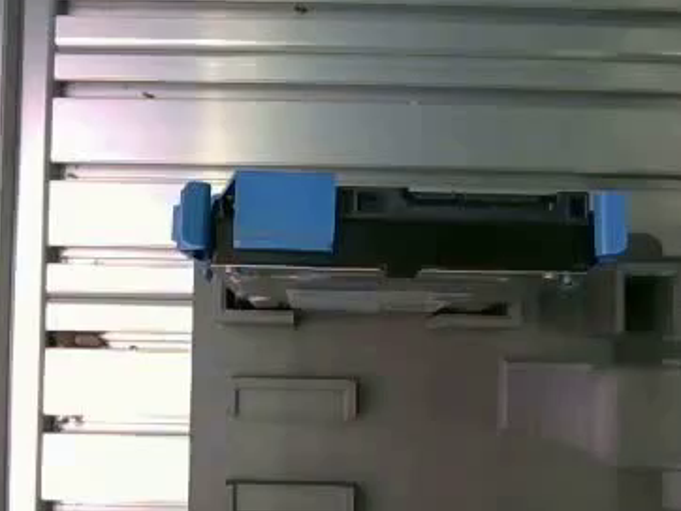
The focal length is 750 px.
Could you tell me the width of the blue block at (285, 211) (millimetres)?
Around 26 millimeters

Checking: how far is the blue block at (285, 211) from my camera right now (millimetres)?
Around 193 millimeters

